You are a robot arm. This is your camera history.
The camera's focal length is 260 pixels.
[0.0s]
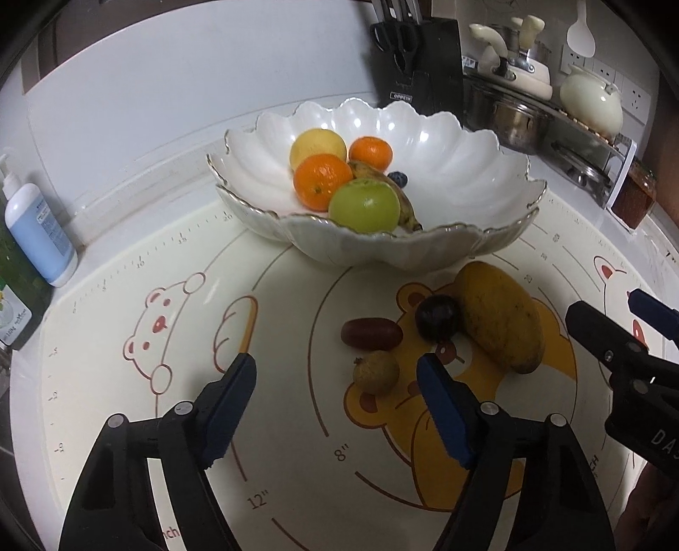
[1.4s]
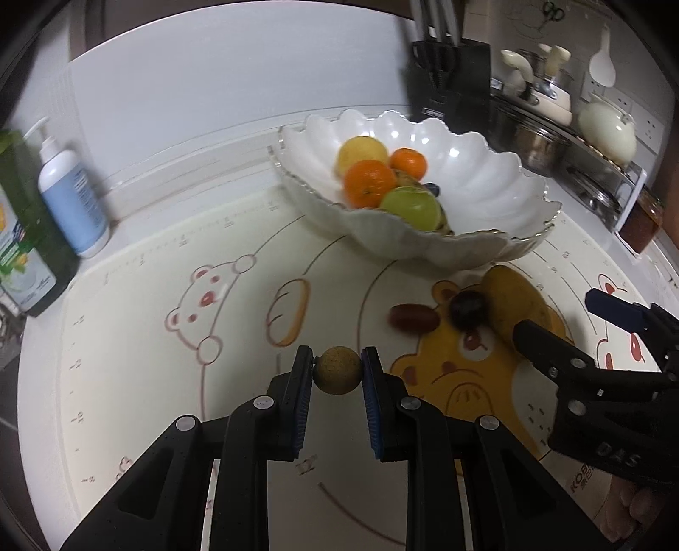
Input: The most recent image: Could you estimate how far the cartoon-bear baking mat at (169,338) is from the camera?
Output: 15.7 centimeters.
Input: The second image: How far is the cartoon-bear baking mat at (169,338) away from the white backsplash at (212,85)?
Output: 30.0 centimeters.
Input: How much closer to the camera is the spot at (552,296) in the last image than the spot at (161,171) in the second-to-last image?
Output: 6.5 centimeters.
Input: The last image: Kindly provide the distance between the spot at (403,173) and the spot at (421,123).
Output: 13.8 centimeters.
